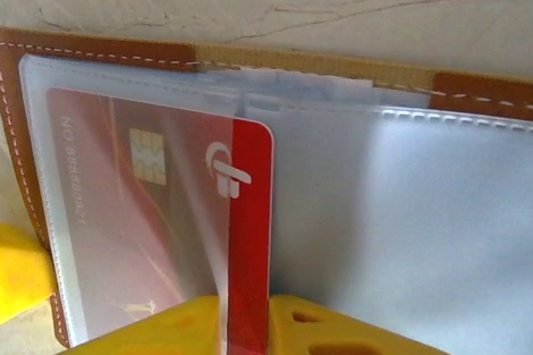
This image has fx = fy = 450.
gap between jaw tips and the wallet (cm)? Just the number.
Answer:
4.6
Exercise: find the lateral displacement from the fingertips to the red credit card near (x=166, y=185). (in cm) Just the number. Positive means right.
Answer:
-1.6
What is the remaining forward travel for the fingers to reach the red credit card near (x=166, y=185) (cm)? Just the number.
Answer:
1.4
